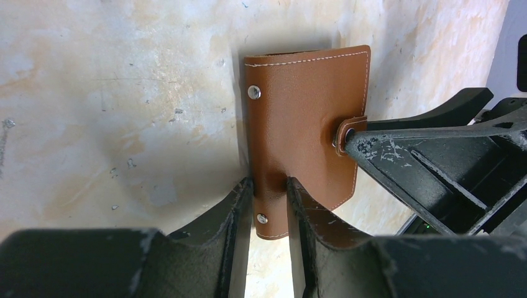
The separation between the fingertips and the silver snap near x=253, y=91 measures 5 cm.
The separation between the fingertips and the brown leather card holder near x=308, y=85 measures 6 cm.
